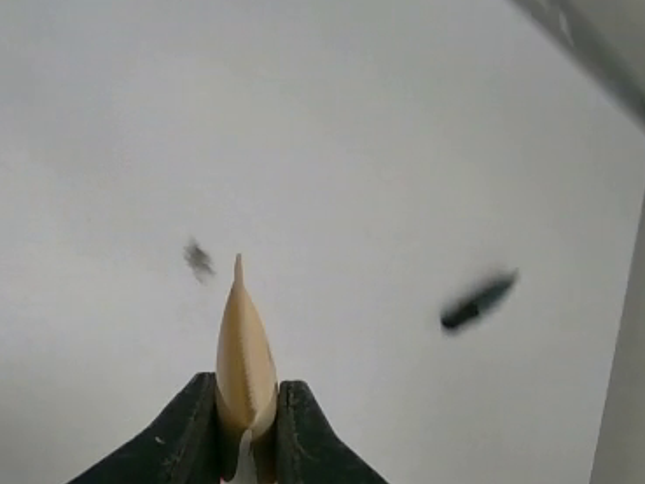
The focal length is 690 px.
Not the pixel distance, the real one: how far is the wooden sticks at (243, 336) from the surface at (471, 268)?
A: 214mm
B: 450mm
B
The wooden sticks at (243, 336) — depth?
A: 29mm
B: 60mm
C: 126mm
C
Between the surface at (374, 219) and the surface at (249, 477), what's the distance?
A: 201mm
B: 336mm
B
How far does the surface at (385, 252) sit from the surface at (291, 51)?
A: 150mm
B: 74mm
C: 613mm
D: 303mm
A
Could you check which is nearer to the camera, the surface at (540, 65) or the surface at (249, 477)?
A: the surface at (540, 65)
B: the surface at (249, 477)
B
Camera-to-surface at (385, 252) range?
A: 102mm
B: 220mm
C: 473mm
C
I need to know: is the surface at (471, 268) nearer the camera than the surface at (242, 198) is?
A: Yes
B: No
B
